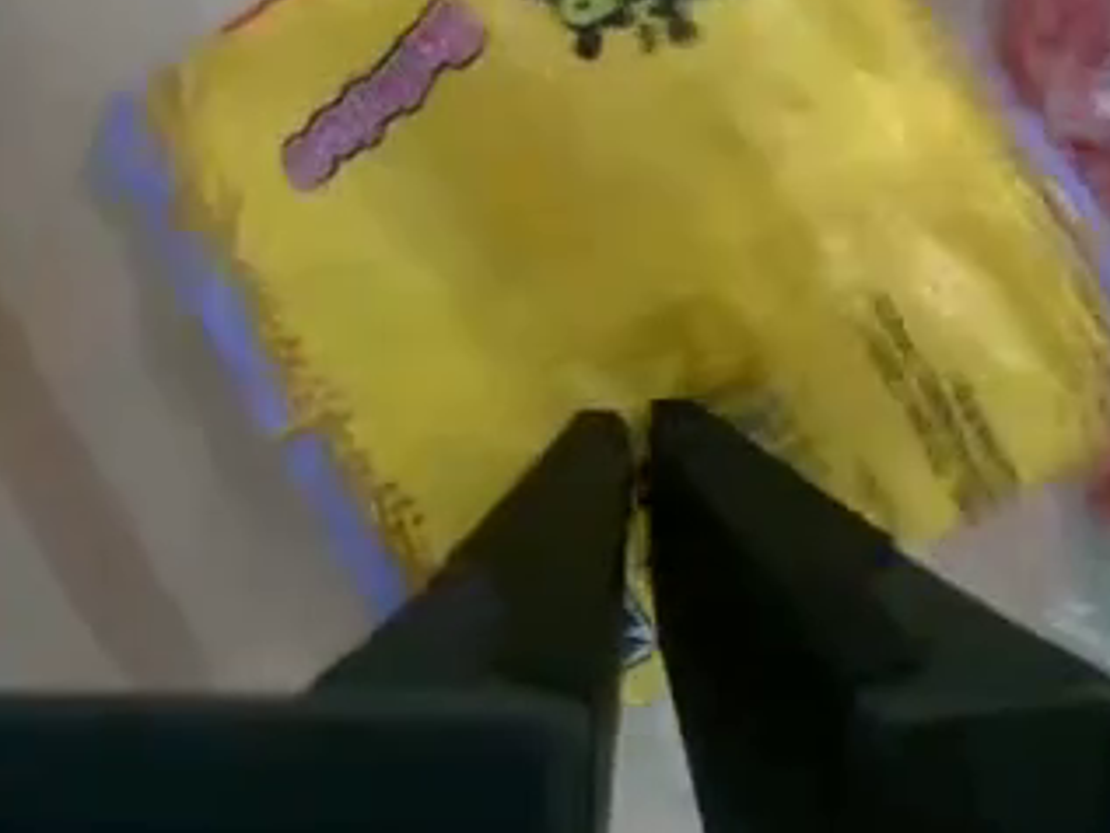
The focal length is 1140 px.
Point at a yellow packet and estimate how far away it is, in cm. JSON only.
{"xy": [625, 169], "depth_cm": 10.6}
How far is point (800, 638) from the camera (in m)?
0.063
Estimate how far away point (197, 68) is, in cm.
11.2
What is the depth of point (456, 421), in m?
0.109
